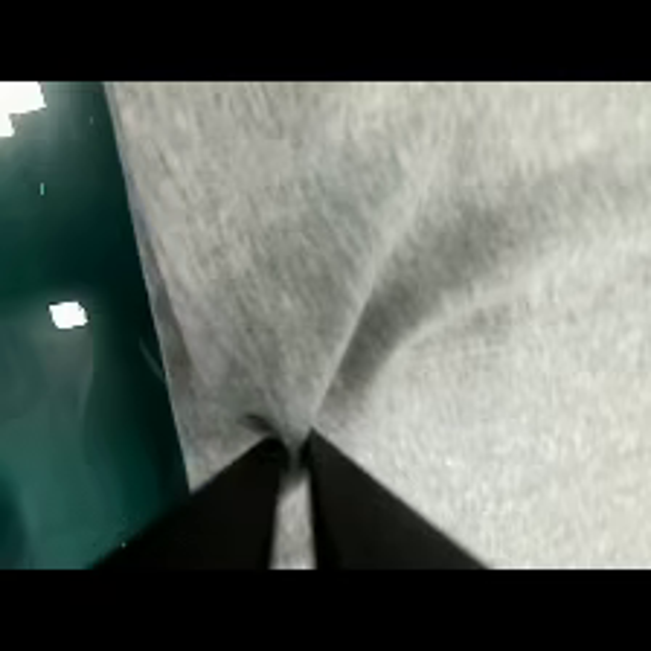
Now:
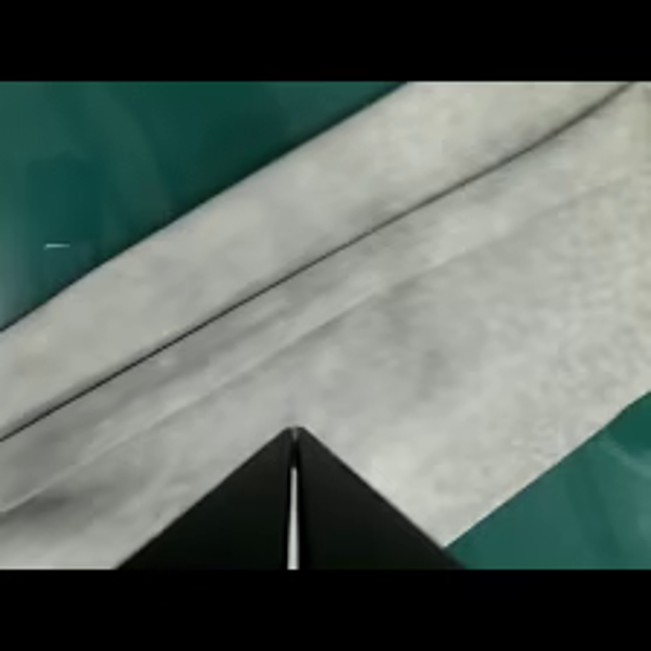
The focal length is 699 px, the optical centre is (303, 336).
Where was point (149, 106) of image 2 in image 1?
out of view
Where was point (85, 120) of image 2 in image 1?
out of view
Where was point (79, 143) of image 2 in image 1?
out of view
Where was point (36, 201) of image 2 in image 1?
out of view
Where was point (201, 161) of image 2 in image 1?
out of view
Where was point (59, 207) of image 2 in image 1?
out of view
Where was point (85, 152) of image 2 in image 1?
out of view
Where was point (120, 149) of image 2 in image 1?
out of view
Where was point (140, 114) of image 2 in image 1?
out of view
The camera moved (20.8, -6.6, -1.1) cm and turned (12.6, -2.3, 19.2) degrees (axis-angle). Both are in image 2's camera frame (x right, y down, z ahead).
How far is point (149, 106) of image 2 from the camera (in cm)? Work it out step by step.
Same point in image 1: out of view, so can't triangulate
Depth by eye ≈ 19.4 cm
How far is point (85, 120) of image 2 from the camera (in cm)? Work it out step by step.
Same point in image 1: out of view, so can't triangulate
Depth by eye ≈ 19.0 cm
